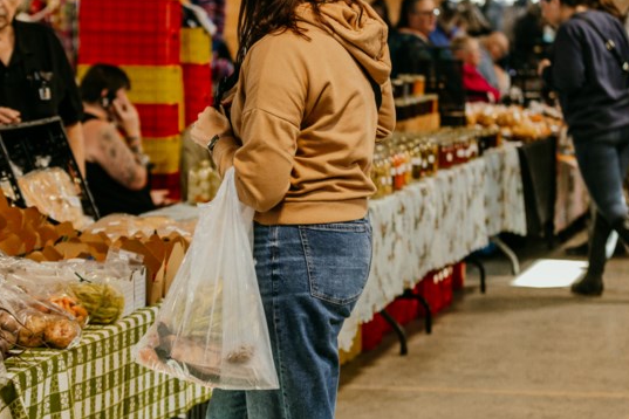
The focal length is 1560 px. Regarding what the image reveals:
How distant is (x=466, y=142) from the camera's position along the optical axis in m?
7.74

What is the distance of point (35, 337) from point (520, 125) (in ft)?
20.5

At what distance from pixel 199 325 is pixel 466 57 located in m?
8.32

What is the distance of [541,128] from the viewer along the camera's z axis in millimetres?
9345

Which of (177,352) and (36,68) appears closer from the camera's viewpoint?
(177,352)

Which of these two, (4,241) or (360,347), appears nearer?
(4,241)

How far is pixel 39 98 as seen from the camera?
16.1 feet

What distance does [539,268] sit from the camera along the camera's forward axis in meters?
8.96

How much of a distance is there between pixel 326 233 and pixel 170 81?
4.44m

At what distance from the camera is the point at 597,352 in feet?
21.8

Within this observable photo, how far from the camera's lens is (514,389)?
6.00m

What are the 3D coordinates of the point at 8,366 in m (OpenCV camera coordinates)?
(-0.60, 0.31, 3.05)

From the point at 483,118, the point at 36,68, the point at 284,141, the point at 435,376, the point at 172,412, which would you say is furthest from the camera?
the point at 483,118

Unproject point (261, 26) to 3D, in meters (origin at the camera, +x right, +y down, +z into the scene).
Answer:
(-0.10, -0.34, 2.92)

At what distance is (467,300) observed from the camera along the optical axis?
26.2 feet

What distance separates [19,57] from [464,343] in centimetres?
274

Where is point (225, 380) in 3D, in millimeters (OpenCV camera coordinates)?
(-168, 325, 2950)

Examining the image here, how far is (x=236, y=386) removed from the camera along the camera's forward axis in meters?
2.94

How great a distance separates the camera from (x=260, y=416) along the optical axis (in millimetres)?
3022

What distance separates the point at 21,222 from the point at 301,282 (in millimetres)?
1388

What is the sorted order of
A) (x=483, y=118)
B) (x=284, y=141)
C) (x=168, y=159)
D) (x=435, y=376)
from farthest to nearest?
1. (x=483, y=118)
2. (x=168, y=159)
3. (x=435, y=376)
4. (x=284, y=141)

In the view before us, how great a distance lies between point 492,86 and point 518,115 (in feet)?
7.54

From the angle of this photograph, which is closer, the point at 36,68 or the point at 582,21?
the point at 36,68
